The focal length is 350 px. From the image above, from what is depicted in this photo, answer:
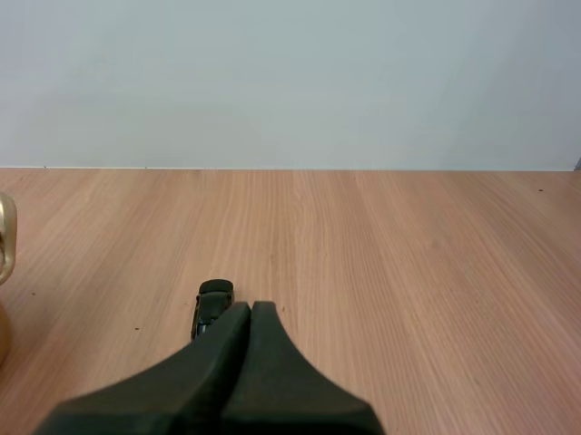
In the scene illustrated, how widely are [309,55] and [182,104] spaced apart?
16.6 centimetres

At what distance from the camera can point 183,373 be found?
0.064 meters

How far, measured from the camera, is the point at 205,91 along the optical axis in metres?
0.427

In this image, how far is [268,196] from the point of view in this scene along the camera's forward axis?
16.90 inches

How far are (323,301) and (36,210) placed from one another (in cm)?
34.1

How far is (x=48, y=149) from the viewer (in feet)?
1.522

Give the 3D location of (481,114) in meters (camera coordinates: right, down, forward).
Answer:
(0.246, -0.139, 0.455)

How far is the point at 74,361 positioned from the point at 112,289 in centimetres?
6.8

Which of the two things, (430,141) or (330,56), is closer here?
(330,56)

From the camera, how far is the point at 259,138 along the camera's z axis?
46.3cm

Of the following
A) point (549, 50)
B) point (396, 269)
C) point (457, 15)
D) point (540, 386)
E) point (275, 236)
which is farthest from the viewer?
point (549, 50)

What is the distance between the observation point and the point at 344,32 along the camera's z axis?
39.4 cm

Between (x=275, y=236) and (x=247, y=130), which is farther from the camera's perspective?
(x=247, y=130)

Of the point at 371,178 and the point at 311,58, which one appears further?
the point at 371,178

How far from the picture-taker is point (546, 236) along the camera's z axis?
1.221 feet

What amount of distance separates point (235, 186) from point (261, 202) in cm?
5.3

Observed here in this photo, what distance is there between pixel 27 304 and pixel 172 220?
148mm

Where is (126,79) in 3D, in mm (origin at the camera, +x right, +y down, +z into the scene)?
(-198, -169, 415)

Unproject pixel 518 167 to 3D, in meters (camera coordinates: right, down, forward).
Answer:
(0.326, -0.078, 0.502)

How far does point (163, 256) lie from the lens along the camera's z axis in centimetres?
33.4

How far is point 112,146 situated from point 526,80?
537mm

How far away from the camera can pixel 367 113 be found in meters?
0.448

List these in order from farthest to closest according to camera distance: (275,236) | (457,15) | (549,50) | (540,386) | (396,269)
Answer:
(549,50), (457,15), (275,236), (396,269), (540,386)
